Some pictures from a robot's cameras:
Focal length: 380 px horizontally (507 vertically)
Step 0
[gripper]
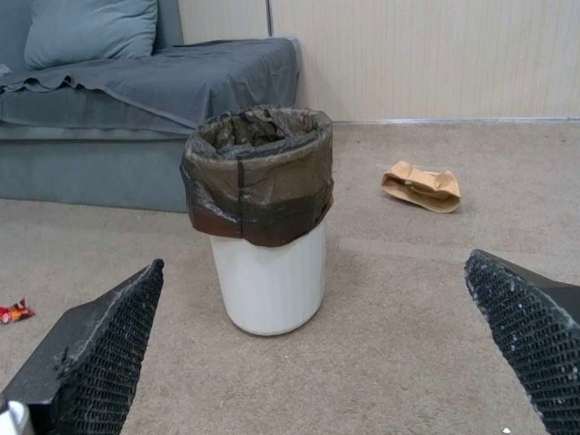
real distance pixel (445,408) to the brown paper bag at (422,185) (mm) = 549
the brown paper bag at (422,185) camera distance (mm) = 974
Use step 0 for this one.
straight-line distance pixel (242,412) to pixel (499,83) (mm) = 1334
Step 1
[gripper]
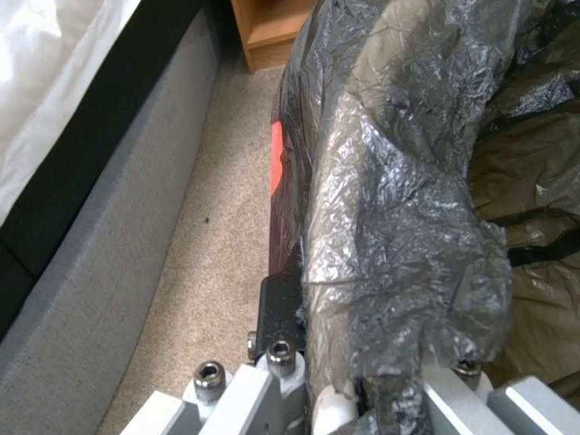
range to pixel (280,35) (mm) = 905
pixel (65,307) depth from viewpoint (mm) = 471
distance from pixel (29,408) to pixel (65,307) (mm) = 97
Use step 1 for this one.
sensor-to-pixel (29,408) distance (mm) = 432
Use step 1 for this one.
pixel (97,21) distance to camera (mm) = 490
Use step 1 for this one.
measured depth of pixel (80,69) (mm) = 480
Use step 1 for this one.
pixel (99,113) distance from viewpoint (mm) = 526
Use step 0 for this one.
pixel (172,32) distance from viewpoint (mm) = 1655
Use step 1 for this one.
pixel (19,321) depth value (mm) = 434
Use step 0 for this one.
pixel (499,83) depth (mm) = 1388
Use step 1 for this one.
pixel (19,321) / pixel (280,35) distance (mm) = 700
